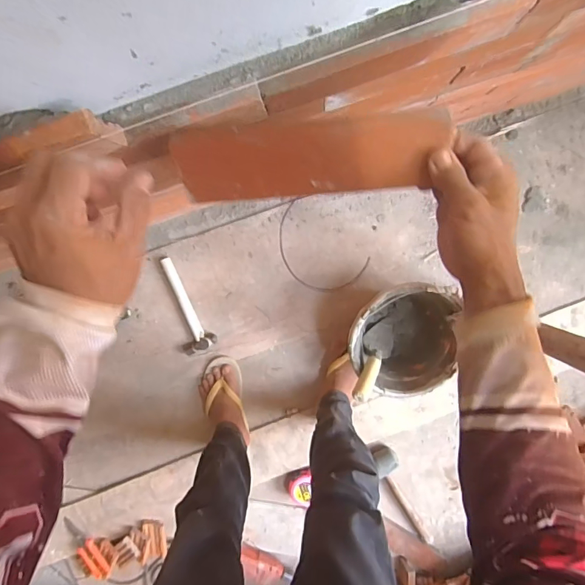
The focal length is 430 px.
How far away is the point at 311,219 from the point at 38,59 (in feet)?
2.664

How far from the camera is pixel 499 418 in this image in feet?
1.124

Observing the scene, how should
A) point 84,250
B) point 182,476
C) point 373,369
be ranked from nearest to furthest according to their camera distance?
point 84,250 → point 373,369 → point 182,476

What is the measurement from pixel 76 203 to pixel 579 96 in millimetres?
1117

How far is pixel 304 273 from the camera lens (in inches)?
42.39

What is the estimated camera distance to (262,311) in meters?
1.105

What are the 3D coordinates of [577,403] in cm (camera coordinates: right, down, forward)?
(72.7, 28.2, 108.5)

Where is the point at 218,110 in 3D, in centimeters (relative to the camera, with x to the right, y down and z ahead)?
(-6.5, -15.8, 37.1)

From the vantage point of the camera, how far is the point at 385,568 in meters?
0.606

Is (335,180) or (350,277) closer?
(335,180)

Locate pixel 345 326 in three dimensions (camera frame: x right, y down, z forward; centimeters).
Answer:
(13.5, 8.7, 108.3)

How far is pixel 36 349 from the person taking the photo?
27.5 cm

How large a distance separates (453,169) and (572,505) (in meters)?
0.271

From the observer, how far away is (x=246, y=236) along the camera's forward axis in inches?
42.19

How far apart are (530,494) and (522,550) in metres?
0.040

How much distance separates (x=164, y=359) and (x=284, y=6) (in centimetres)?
98.8

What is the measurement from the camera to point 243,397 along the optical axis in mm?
1134

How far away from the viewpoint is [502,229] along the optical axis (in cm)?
34.0

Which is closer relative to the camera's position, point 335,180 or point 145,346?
point 335,180

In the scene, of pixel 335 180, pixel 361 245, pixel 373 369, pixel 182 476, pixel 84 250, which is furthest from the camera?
pixel 182 476

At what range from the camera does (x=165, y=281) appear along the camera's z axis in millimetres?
1098

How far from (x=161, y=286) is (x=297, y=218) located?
39.4cm
